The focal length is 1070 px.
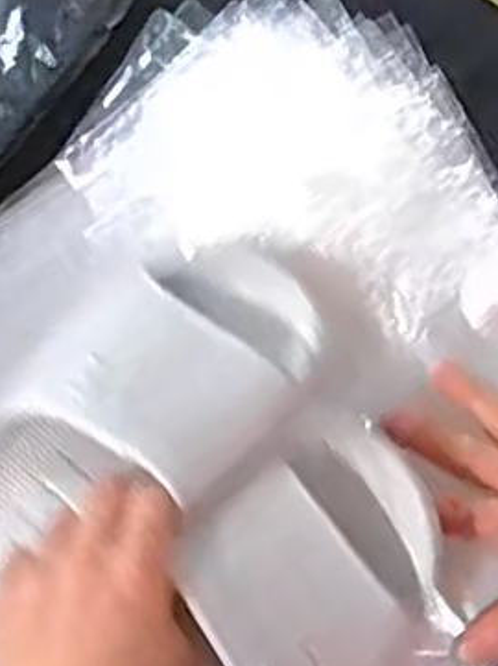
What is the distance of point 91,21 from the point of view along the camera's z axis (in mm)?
597

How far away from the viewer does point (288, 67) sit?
0.547 meters

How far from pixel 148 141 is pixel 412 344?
0.572 ft

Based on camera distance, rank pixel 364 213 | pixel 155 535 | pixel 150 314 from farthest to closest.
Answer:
1. pixel 364 213
2. pixel 150 314
3. pixel 155 535

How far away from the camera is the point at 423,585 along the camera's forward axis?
0.474 metres

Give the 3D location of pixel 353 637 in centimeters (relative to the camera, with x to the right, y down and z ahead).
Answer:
(4.3, 12.2, 44.4)

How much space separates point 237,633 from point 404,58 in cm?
28.9

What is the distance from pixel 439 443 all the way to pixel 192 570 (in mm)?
166

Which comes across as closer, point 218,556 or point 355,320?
point 218,556

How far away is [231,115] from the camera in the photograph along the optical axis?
55.4 centimetres

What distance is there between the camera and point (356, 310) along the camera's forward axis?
1.800 ft

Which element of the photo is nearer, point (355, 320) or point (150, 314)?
point (150, 314)

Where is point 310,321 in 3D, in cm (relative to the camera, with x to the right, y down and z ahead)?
(3.0, -0.6, 51.1)

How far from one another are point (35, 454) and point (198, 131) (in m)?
0.184

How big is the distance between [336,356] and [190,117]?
0.147 m

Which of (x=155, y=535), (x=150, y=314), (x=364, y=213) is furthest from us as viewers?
(x=364, y=213)

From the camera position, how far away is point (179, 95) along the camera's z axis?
1.841 ft

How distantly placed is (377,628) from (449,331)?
0.166 m

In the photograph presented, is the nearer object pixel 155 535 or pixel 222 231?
pixel 155 535

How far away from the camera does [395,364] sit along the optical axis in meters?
0.551

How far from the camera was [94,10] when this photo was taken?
0.602 m

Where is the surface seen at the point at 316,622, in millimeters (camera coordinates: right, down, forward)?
(27, 115, 440)

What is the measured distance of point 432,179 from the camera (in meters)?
0.536
